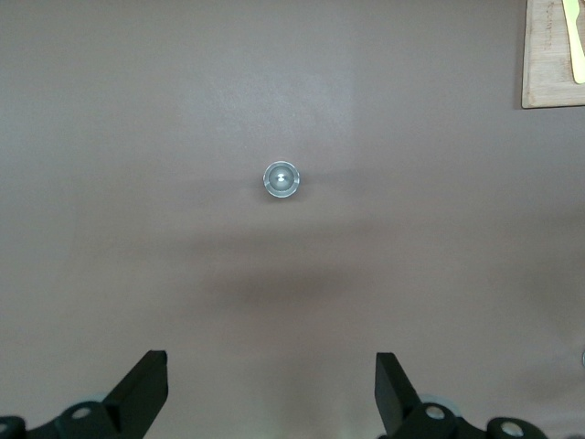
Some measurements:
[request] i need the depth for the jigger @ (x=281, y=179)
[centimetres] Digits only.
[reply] 49.5
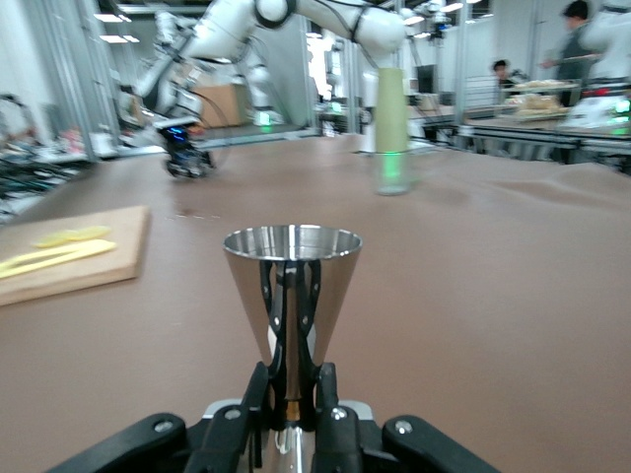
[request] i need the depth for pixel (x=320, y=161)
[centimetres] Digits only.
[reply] 120.9
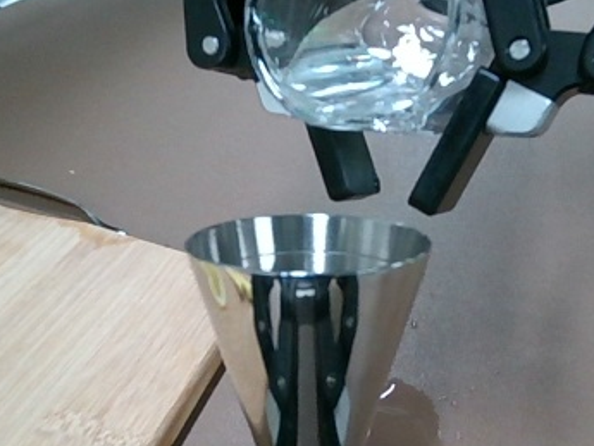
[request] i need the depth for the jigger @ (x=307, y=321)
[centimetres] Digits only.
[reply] 11.2
